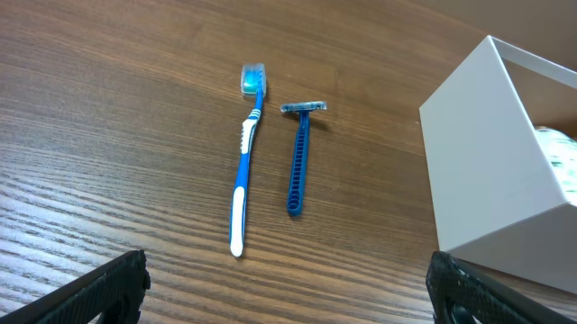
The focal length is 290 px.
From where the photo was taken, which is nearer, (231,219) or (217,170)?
(231,219)

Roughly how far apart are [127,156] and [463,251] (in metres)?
0.274

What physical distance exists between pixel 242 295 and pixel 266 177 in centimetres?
9.1

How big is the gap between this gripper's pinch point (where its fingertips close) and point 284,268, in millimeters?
116

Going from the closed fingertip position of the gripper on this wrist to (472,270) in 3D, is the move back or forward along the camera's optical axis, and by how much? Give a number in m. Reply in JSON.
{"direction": "back", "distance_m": 0.019}

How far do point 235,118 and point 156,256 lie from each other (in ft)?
0.436

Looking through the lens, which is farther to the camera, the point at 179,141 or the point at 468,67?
the point at 468,67

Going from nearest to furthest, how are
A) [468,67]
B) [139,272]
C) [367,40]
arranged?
[139,272]
[468,67]
[367,40]

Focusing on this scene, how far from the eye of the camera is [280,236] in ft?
0.709

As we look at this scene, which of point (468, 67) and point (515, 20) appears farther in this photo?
point (515, 20)

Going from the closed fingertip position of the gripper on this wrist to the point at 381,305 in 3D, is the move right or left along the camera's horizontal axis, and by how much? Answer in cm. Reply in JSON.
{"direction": "right", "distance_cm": 6.8}

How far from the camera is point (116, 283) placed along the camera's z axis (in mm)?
79

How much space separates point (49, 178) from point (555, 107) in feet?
1.603

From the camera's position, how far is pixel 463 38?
0.521m

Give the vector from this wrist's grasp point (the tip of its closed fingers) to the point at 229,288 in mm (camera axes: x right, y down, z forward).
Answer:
(-38, 47, 92)

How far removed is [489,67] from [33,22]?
41.1 centimetres

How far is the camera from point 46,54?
24.4 cm

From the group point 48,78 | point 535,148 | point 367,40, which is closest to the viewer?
point 535,148

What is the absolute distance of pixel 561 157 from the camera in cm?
28.8

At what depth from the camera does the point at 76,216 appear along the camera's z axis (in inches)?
7.23

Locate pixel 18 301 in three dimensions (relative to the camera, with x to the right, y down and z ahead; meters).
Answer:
(-0.143, 0.074, 0.154)

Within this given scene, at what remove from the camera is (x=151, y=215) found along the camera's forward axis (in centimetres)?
19.7

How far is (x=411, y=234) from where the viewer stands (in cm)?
25.2

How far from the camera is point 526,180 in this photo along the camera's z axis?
0.191 m

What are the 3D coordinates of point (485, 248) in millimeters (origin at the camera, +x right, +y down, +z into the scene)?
(153, 67, 226)

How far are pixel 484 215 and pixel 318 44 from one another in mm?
268

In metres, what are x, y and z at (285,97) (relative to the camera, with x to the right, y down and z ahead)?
(-0.004, -0.067, 0.299)
